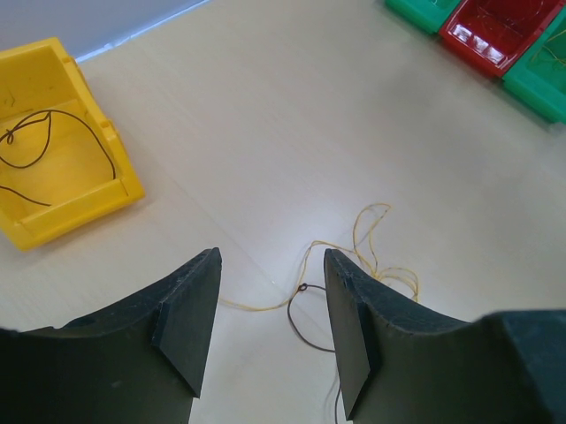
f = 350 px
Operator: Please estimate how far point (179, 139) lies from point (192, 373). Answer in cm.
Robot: 35.2 cm.
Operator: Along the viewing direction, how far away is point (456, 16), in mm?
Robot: 518 mm.
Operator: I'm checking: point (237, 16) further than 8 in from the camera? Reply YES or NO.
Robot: YES.
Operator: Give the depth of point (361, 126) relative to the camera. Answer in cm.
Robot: 46.5 cm.
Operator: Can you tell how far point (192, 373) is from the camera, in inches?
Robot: 4.0 in.
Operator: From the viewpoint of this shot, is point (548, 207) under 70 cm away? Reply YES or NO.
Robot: YES.
